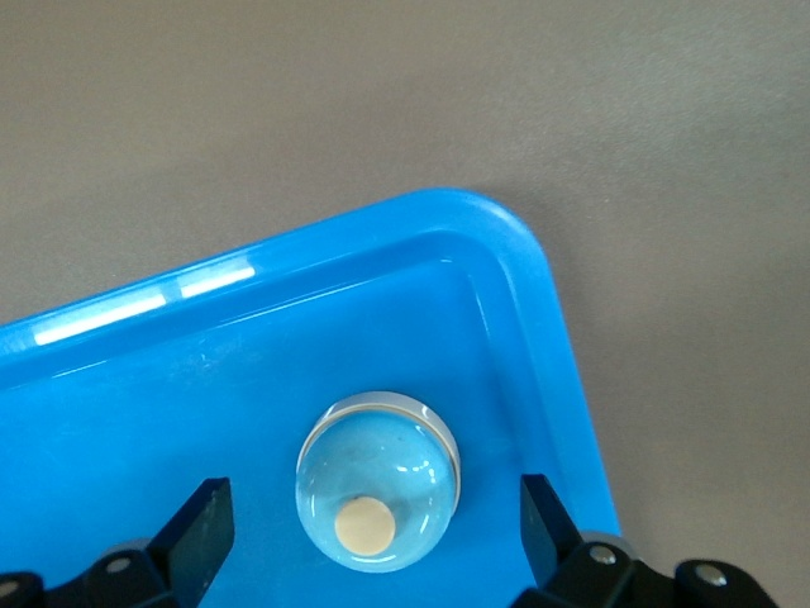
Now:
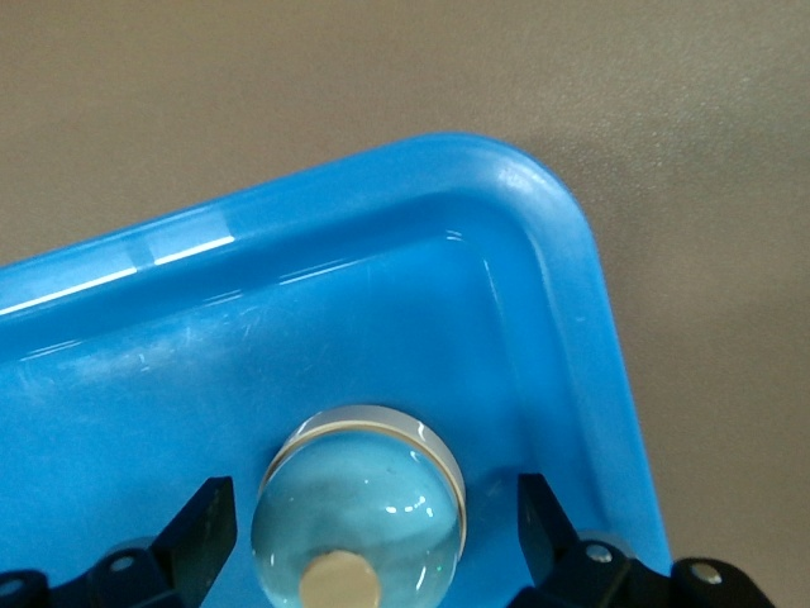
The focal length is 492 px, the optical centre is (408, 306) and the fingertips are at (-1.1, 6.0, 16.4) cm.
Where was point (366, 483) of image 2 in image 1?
[382, 449]
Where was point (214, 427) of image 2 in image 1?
[259, 410]
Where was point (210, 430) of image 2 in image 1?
[253, 413]
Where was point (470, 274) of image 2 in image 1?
[459, 289]
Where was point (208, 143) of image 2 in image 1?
[252, 188]
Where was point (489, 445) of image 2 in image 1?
[476, 419]
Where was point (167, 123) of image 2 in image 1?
[221, 173]
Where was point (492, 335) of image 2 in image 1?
[477, 335]
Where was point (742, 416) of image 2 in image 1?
[675, 395]
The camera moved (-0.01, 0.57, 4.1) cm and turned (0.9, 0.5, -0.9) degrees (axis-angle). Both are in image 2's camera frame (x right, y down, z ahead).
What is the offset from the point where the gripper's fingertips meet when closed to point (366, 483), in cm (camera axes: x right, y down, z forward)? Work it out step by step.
Match in image 1: (382, 449)
Lens distortion: small
Without the rotation = (382, 449) rotated by (-0.9, -0.5, 0.9) degrees = (375, 457)
Shift in y = 457 - 483 = -26 px
Pixels from centre = 457 - 306 = 151 px
Depth = (focal length * move down - pixels from centre * move ahead) / shift = (492 * 0.57 - 151 * 4.1) / (-26) = (280.44 - 619.1) / (-26) = -338.66 / (-26) = 13.0 cm
Right of the camera = (x - centre x) * depth / focal length = (366 - 408) * 13.0 / 492 = -1.1 cm
Down from the camera = (y - centre y) * depth / focal length = (483 - 306) * 13.0 / 492 = 4.7 cm
From the fingertips = (right, down, depth) - fingertips = (-1.1, 4.7, 13.0) - (-1.1, 6.0, 16.4) = (0.0, -1.3, -3.4) cm
Between the fingers? maybe
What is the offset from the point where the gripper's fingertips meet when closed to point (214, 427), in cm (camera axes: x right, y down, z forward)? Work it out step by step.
Match in image 1: (259, 410)
Lens distortion: small
Without the rotation = (259, 410) rotated by (-0.9, -0.5, 0.9) degrees = (252, 416)
Shift in x = 252 - 214 = 38 px
Pixels from centre = 252 - 408 = -156 px
Depth = (focal length * move right - pixels from centre * move ahead) / shift = (492 * (-0.01) - (-156) * 4.1) / 38 = (-4.92 - (-639.6)) / 38 = 634.68 / 38 = 16.7 cm
Right of the camera = (x - centre x) * depth / focal length = (214 - 408) * 16.7 / 492 = -6.6 cm
Down from the camera = (y - centre y) * depth / focal length = (427 - 306) * 16.7 / 492 = 4.1 cm
From the fingertips = (right, down, depth) - fingertips = (-6.6, 4.1, 16.7) - (-1.1, 6.0, 16.4) = (-5.5, -1.9, 0.3) cm
Between the fingers? no
